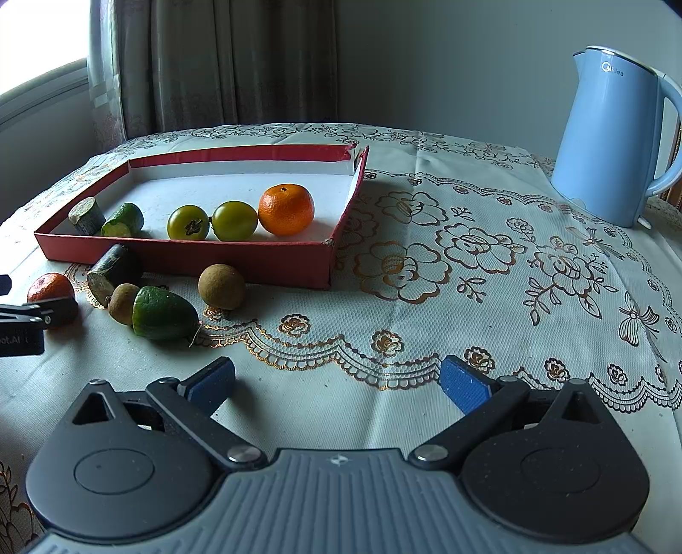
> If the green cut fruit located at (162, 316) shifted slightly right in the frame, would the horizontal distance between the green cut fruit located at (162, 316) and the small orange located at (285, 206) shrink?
yes
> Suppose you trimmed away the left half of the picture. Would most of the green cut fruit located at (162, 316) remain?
no
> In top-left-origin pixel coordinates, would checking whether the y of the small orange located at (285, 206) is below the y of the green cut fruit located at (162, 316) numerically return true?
yes
